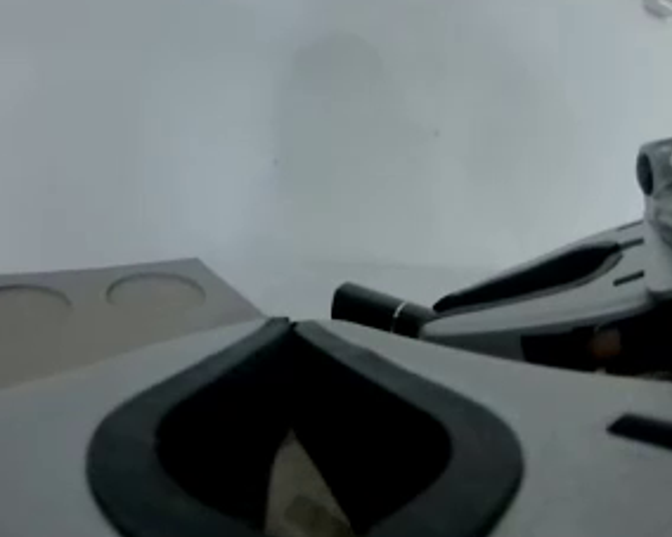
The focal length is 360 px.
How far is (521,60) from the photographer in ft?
1.662

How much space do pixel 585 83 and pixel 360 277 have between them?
546 millimetres

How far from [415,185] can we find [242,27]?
36.4 cm

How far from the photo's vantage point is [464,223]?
1.927 ft

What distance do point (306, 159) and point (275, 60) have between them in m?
0.158

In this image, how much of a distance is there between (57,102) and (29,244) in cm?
25.7

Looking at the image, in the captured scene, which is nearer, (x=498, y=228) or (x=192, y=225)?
(x=192, y=225)

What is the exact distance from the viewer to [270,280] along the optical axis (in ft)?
1.876

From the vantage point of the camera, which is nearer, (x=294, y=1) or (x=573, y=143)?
(x=294, y=1)

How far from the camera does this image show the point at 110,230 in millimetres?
510

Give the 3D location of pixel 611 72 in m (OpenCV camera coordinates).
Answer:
(0.555, -0.334, 0.542)

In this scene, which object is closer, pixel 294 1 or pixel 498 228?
pixel 294 1

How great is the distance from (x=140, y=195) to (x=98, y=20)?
0.964ft

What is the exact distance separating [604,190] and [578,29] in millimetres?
312

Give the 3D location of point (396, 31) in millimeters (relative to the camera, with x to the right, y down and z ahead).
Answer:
(103, -351, 460)

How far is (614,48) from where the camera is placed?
20.71 inches

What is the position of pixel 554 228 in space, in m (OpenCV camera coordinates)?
(0.404, -0.054, 0.624)

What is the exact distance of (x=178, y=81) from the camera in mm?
440

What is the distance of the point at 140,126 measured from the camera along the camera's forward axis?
45.7cm

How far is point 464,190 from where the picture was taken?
0.567 meters

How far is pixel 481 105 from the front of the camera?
522 millimetres
